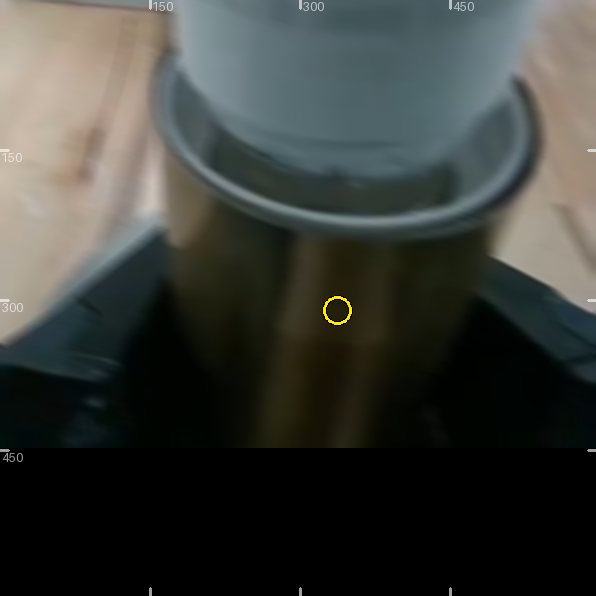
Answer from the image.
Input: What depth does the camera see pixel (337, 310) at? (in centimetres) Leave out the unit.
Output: 6.0
